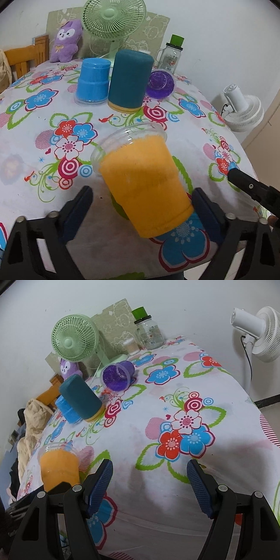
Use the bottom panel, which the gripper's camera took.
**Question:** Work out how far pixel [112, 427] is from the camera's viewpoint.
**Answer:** 9.4 inches

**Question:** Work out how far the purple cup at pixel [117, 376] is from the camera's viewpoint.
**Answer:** 14.3 inches

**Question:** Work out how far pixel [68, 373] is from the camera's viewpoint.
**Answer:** 24.4 inches

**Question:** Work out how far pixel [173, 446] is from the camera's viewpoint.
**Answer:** 6.0 inches

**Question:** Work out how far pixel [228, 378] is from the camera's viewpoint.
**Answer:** 7.2 inches

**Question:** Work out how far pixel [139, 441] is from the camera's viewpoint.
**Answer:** 7.2 inches

